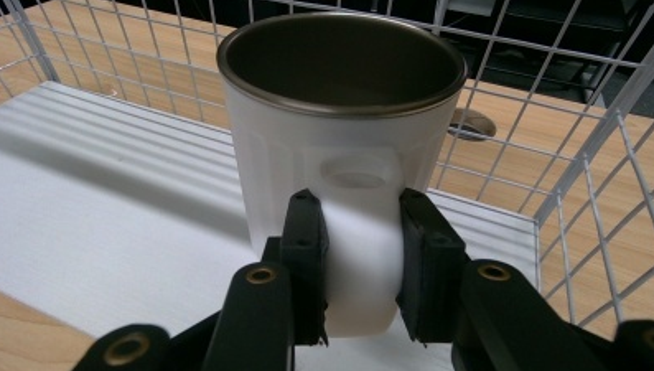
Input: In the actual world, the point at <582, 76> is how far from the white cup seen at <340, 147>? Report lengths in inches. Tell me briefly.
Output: Just about 84.1 inches.
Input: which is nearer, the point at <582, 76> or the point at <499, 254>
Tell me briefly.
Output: I'd say the point at <499, 254>.
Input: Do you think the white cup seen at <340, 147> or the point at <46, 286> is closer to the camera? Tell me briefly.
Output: The nearer one is the white cup seen at <340, 147>.
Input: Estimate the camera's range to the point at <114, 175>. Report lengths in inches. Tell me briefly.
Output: It's about 8.8 inches away.
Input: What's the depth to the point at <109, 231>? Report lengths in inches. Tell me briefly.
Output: Maybe 7.6 inches.
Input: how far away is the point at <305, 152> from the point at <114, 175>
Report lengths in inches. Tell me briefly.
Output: About 7.4 inches.
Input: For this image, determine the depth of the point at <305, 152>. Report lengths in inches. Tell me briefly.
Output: Approximately 3.3 inches.
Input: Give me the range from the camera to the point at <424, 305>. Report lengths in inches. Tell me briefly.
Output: Approximately 2.8 inches.
